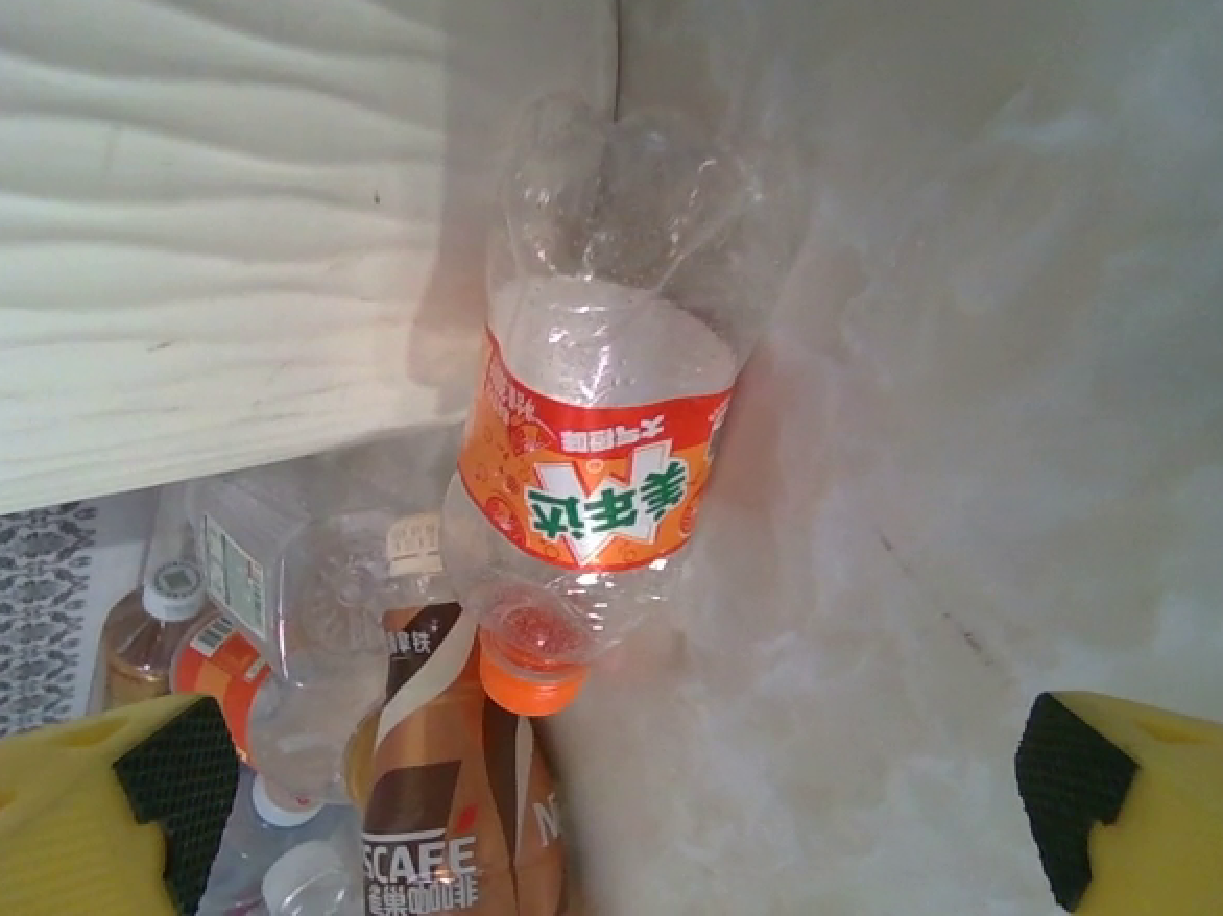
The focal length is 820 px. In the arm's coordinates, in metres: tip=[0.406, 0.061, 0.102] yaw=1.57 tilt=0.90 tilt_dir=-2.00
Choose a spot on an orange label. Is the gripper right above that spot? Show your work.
Orange label: pixel (589, 487)
Going straight down, the gripper lands at: (988, 574)
Error right in the picture ≈ -0.057 m
Error up in the picture ≈ 0.015 m
Picture right, in the arm's axes = (cos(yaw), sin(yaw)) = (cos(1.57), sin(1.57)) = (0.001, 1.000)
Picture up, in the arm's axes = (-sin(yaw), cos(yaw)) = (-1.000, 0.001)
Move = error right × picture right + error up × picture up = -0.057 × (0.001, 1.000) + 0.015 × (-1.000, 0.001) = (-0.015, -0.057) m
Target = tip + move = (0.406, 0.061) + (-0.015, -0.057) = (0.391, 0.004) m
Length of the move = √((-0.015)² + (-0.057)²) = 0.059 m
Lined up (within 0.02 m)? 0.059 ≥ 0.02, so no
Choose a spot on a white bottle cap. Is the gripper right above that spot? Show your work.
White bottle cap: pixel (172, 593)
Going straight down, the gripper lands at: (988, 574)
Error right in the picture ≈ -0.418 m
Error up in the picture ≈ -0.094 m
Picture right, in the arm's axes = (cos(yaw), sin(yaw)) = (cos(1.57), sin(1.57)) = (0.001, 1.000)
Picture up, in the arm's axes = (-sin(yaw), cos(yaw)) = (-1.000, 0.001)
Move = error right × picture right + error up × picture up = -0.418 × (0.001, 1.000) + (-0.094) × (-1.000, 0.001) = (0.094, -0.418) m
Target = tip + move = (0.406, 0.061) + (0.094, -0.418) = (0.500, -0.357) m
Length of the move = √(0.094² + (-0.418)²) = 0.428 m
Lined up (within 0.02 m)? 0.428 ≥ 0.02, so no
